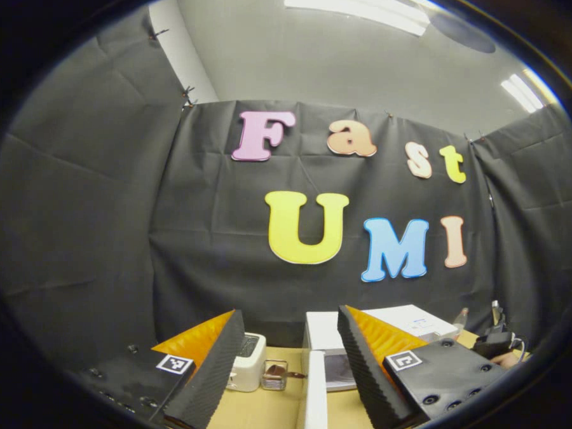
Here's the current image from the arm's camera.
What's the distance between the spot at <429, 197> and the spot at <166, 233>? Answer in centimetres. A rough figure will do. Don't use digits.

one hundred twenty-six centimetres

Tell me the distance from the camera to the spot at <376, 312>. Answer in centimetres. A rough figure will do. Don't use digits.

fifty-seven centimetres

please estimate depth for the spot at <128, 138>
Answer in centimetres. A rough figure will do. Don't use digits.

fifty-six centimetres

please estimate depth for the spot at <166, 233>
Answer in centimetres. A rough figure will do. Don't use digits.

seventy-five centimetres

Report the depth value at the spot at <303, 105>. Answer in centimetres. A rough figure will do. Don't use digits.

ninety-eight centimetres

